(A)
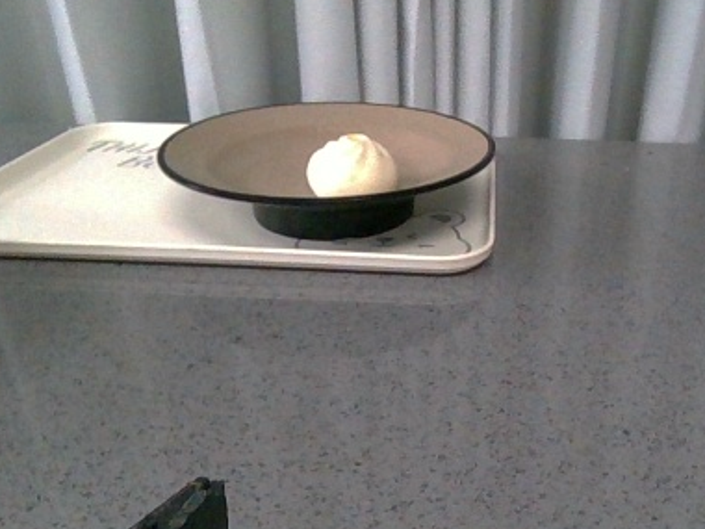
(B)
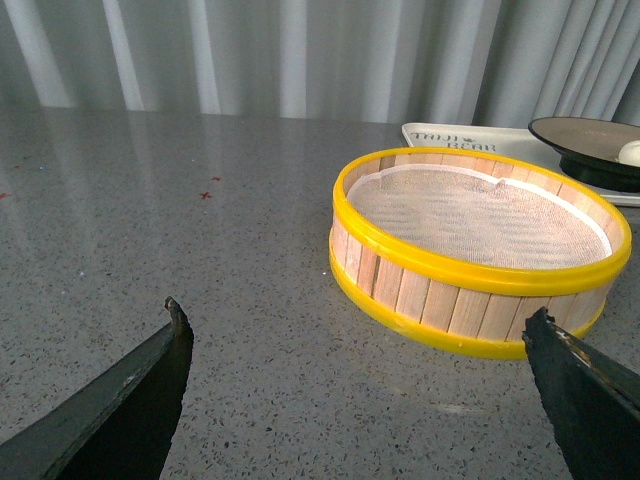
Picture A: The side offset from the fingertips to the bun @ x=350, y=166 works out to 0.074 meters to the left.
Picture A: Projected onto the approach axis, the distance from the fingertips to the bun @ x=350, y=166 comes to 0.382 meters.
